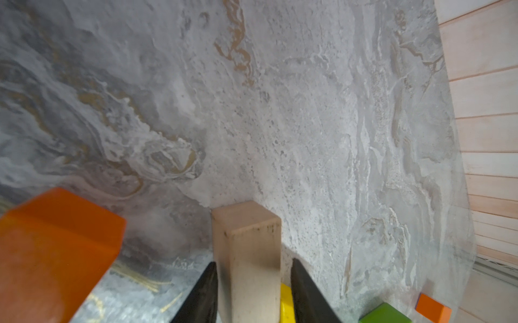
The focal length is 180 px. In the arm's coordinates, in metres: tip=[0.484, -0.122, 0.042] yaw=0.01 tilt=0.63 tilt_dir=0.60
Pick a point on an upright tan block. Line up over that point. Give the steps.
Upright tan block: pixel (247, 237)
Going straight down, the gripper lands at: (254, 267)
Error right in the image ≈ -0.007 m
Error up in the image ≈ 0.020 m
Image right, in the arm's axes = (cos(yaw), sin(yaw)) = (cos(0.01), sin(0.01)) = (1.000, 0.010)
Image up, in the arm's axes = (-sin(yaw), cos(yaw)) = (-0.010, 1.000)
Move = error right × image right + error up × image up = -0.007 × (1.000, 0.010) + 0.020 × (-0.010, 1.000) = (-0.007, 0.020) m
New position = tip + move = (0.484, -0.122) + (-0.007, 0.020) = (0.477, -0.102) m
Length of the move = √((-0.007)² + 0.020²) = 0.021 m
Lined up before the move (within 0.02 m)? 0.021 ≥ 0.02, so no
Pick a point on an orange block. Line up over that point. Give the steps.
Orange block: pixel (56, 246)
Going straight down, the gripper lands at: (254, 267)
Error right in the image ≈ -0.070 m
Error up in the image ≈ 0.034 m
Image right, in the arm's axes = (cos(yaw), sin(yaw)) = (cos(0.01), sin(0.01)) = (1.000, 0.010)
Image up, in the arm's axes = (-sin(yaw), cos(yaw)) = (-0.010, 1.000)
Move = error right × image right + error up × image up = -0.070 × (1.000, 0.010) + 0.034 × (-0.010, 1.000) = (-0.070, 0.033) m
New position = tip + move = (0.484, -0.122) + (-0.070, 0.033) = (0.414, -0.089) m
Length of the move = √((-0.070)² + 0.033²) = 0.077 m
Lined up before the move (within 0.02 m)? 0.077 ≥ 0.02, so no
